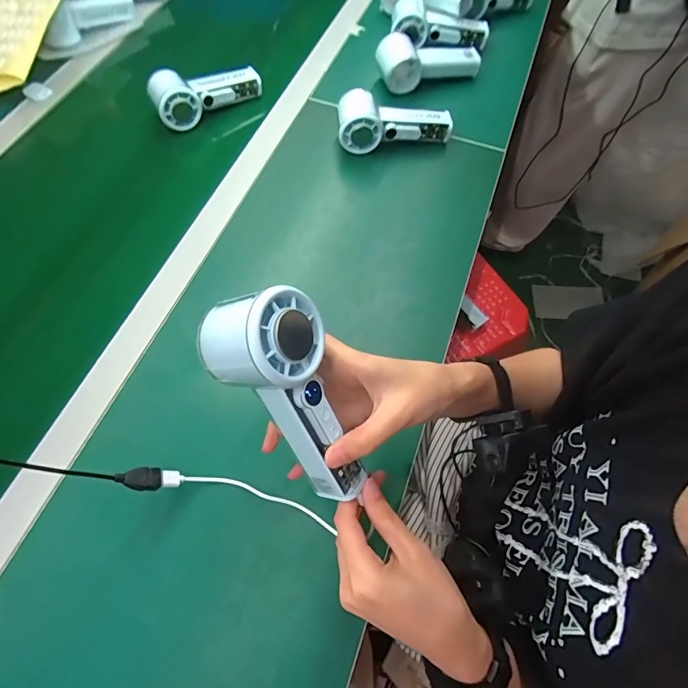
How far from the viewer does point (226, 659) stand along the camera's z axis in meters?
0.335

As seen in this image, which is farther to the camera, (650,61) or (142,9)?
(650,61)

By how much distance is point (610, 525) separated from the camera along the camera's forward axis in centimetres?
26.8

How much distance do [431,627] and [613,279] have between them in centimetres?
153.0

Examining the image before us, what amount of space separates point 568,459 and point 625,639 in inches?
5.22

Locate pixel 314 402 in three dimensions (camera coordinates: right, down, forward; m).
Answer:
(-0.018, 0.036, 0.260)

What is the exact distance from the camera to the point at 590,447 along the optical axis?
1.020 ft

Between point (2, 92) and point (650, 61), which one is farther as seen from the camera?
point (650, 61)

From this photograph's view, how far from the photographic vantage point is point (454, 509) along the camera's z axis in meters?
0.483

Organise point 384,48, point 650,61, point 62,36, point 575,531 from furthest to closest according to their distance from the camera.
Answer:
point 650,61 > point 62,36 > point 384,48 > point 575,531

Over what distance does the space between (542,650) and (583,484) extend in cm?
11.9

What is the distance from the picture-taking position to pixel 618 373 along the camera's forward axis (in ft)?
0.952

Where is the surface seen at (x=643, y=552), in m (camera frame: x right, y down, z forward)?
(0.171, 0.120, 0.241)

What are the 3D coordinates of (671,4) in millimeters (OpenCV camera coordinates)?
(545, -566, 700)

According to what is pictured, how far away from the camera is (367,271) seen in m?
0.498

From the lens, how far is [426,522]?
505 mm

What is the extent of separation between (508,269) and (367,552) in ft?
4.400

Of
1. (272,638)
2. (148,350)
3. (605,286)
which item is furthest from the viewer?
(605,286)

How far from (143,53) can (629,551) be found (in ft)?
3.294

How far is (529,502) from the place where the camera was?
1.321 ft

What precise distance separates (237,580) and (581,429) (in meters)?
0.310

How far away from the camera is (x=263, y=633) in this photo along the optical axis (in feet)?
1.120

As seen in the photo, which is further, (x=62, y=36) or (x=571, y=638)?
(x=62, y=36)
